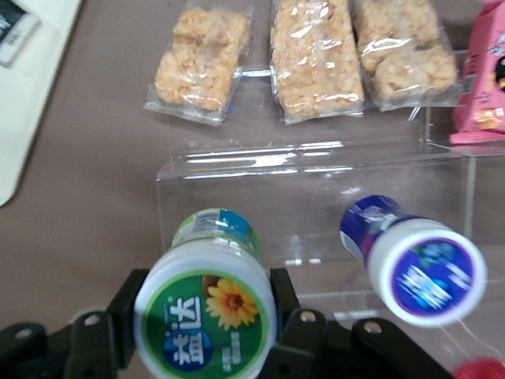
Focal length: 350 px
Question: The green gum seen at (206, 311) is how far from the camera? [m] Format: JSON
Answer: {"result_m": 0.125}

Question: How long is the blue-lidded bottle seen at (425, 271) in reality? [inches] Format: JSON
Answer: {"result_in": 3.6}

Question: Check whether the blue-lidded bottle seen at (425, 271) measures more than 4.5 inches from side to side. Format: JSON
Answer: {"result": false}

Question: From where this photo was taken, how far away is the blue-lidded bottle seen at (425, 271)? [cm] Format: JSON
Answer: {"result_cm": 18.1}

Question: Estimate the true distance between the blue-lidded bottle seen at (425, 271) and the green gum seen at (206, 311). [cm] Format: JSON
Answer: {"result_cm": 12.3}

